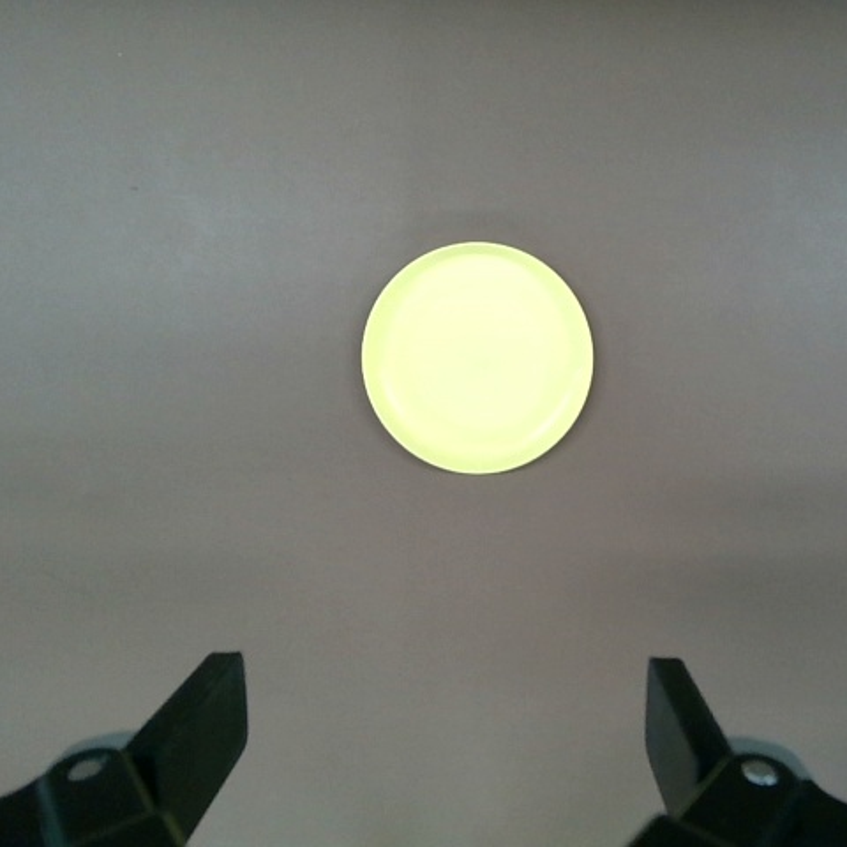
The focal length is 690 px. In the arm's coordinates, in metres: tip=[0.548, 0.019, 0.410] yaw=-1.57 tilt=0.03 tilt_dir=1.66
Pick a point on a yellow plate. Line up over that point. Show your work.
Yellow plate: at (479, 359)
Spot straight below the gripper: (494, 441)
Offset right in the image ~ -0.012 m
Offset up in the image ~ 0.067 m
Image right, in the arm's axes = (cos(yaw), sin(yaw)) = (cos(-1.57), sin(-1.57)) = (0.001, -1.000)
Image up, in the arm's axes = (-sin(yaw), cos(yaw)) = (1.000, 0.001)
Move = offset right * image right + offset up * image up = -0.012 * (0.001, -1.000) + 0.067 * (1.000, 0.001) = (0.067, 0.012) m
New position = tip + move = (0.548, 0.019) + (0.067, 0.012) = (0.615, 0.031) m
Distance to move = sqrt(0.067**2 + 0.012**2) = 0.068 m
Lined up before the move (within 0.02 m)? 0.068 >= 0.02, so no
